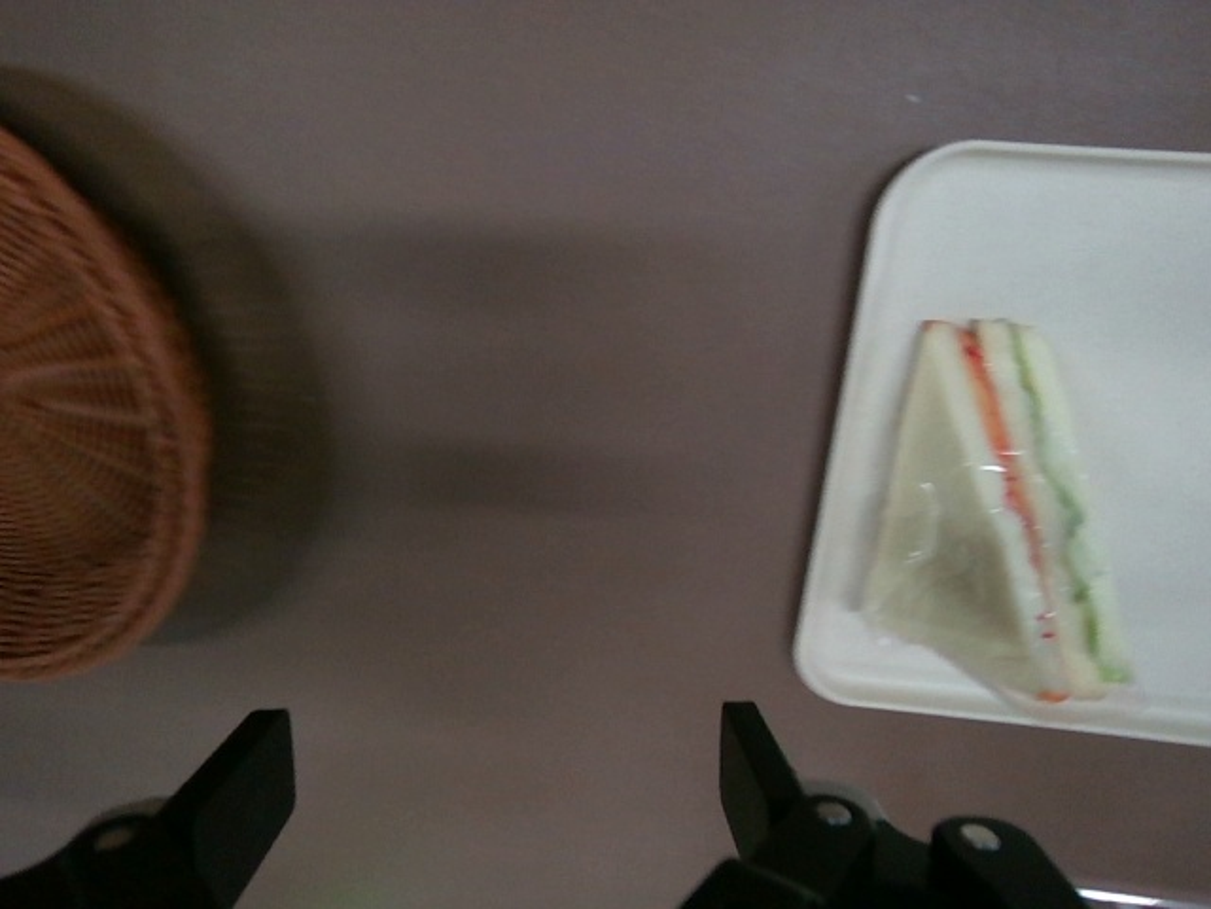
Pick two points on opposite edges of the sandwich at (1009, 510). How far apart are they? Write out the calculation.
Actual size ≈ 9.4 cm
Endpoints: (877, 540), (1087, 493)
Size in the image = √((1087 − 877)² + (540 − 493)²) = 215 px
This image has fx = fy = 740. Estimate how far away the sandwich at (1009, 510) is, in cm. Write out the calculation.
Depth = focal length × actual size / size in the image = 740 × 9.4 / 215 = 32.4 cm
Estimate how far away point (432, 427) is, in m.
0.356
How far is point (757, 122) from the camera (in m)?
0.291
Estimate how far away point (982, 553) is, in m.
0.341
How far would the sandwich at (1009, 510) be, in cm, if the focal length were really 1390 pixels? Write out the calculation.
Depth = focal length × actual size / size in the image = 1390 × 9.4 / 215 = 60.8 cm
